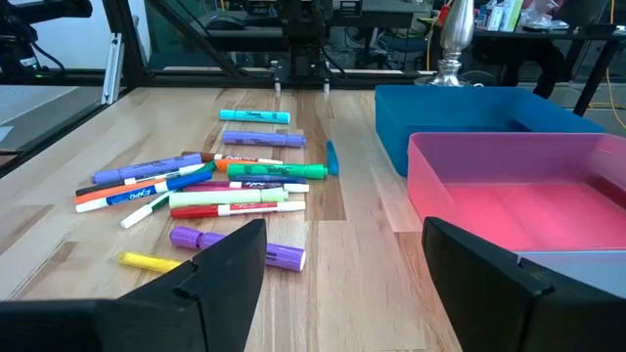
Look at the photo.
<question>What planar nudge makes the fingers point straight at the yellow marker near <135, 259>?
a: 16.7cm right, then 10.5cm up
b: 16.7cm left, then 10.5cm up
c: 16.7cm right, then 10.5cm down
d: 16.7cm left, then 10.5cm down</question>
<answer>d</answer>
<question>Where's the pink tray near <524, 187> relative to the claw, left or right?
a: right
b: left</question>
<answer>a</answer>
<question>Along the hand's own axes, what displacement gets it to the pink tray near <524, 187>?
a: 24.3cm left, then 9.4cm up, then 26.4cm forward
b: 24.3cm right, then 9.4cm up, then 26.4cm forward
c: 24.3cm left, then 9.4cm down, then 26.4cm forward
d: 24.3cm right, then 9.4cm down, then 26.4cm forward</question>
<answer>d</answer>
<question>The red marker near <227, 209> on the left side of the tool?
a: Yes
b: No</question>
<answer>a</answer>
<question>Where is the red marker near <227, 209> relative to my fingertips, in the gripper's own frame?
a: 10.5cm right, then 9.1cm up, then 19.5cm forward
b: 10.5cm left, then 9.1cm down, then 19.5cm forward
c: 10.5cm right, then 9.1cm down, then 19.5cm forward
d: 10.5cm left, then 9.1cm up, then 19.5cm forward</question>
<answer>b</answer>
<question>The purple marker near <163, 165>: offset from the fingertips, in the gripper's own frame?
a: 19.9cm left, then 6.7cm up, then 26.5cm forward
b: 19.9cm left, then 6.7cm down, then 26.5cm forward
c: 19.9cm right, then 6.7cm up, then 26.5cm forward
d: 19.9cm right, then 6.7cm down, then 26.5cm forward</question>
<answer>b</answer>
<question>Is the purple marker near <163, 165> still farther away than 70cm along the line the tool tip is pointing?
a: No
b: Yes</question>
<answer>a</answer>
